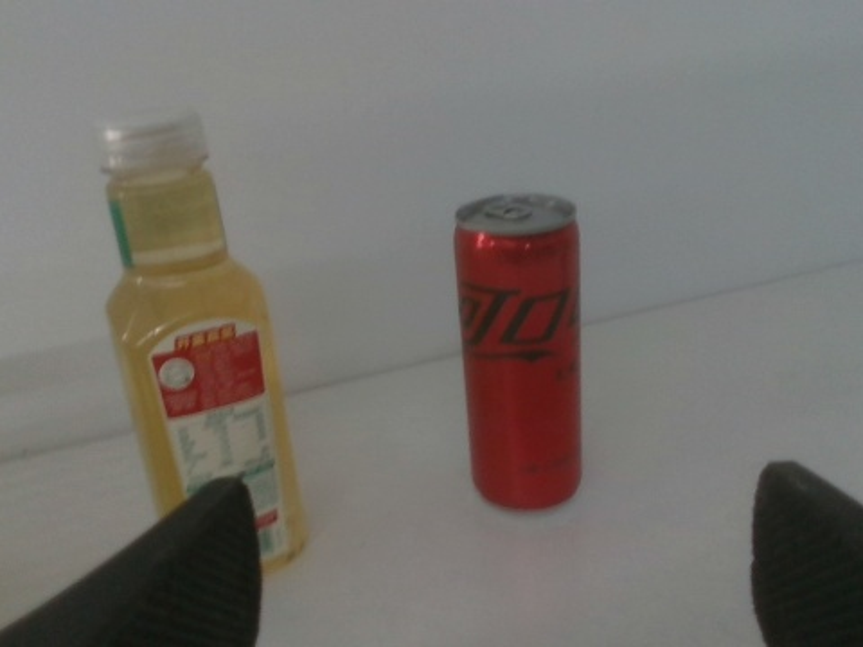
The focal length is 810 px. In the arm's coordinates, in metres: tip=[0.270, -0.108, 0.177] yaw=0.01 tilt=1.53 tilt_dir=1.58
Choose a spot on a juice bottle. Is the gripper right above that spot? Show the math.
Juice bottle: at (195, 342)
Where the gripper would land: below the image
Offset right in the image ≈ -0.114 m
Offset up in the image ≈ 0.192 m
Image right, in the arm's axes = (cos(yaw), sin(yaw)) = (cos(0.01), sin(0.01)) = (1.000, 0.010)
Image up, in the arm's axes = (-sin(yaw), cos(yaw)) = (-0.010, 1.000)
Move = offset right * image right + offset up * image up = -0.114 * (1.000, 0.010) + 0.192 * (-0.010, 1.000) = (-0.116, 0.191) m
Goal = tip + move = (0.270, -0.108) + (-0.116, 0.191) = (0.154, 0.083) m
Length of the move = sqrt((-0.116)^2 + 0.191^2) = 0.223 m
Lined up (within 0.02 m)? 0.223 >= 0.02, so no
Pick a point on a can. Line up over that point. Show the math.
Can: at (518, 351)
Where the gripper would land: below the image
Offset right in the image ≈ 0.014 m
Offset up in the image ≈ 0.228 m
Image right, in the arm's axes = (cos(yaw), sin(yaw)) = (cos(0.01), sin(0.01)) = (1.000, 0.010)
Image up, in the arm's axes = (-sin(yaw), cos(yaw)) = (-0.010, 1.000)
Move = offset right * image right + offset up * image up = 0.014 * (1.000, 0.010) + 0.228 * (-0.010, 1.000) = (0.012, 0.228) m
Goal = tip + move = (0.270, -0.108) + (0.012, 0.228) = (0.282, 0.120) m
Length of the move = sqrt(0.012^2 + 0.228^2) = 0.228 m
Already lined up (within 0.02 m)? 0.228 >= 0.02, so no
